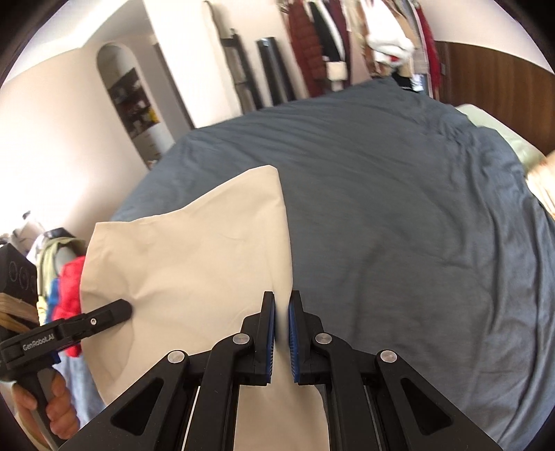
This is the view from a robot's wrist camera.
(1) The spot at (167, 386) to the spot at (310, 73), how far in centimetres? Roughly is fine.
Solution: 147cm
(2) From the camera, how far is the spot at (148, 170) in centimetres? Roughly is fine.
Solution: 241cm
(3) So how much further back is the spot at (273, 111) than the spot at (167, 386), then in centimetres? Roughly is fine.
Solution: 102cm
(4) What's the 3D distance the spot at (214, 102) to the spot at (393, 221) in centimetres? Roughly is fine.
Solution: 183cm
(5) Next, the distance between the spot at (273, 111) and the spot at (148, 170). Report lengths in centimetres. Roughly is fine.
Solution: 221cm
(6) How far back from the lens is the spot at (393, 221) in centimetres? Roughly is fine.
Solution: 37cm
(7) Give me the depth of the spot at (162, 305). Report lengths in centimetres. Roughly is fine.
Solution: 14cm
(8) Please report the distance between the lens and the spot at (214, 102). Report lengths in centimetres. Roughly is fine.
Solution: 154cm
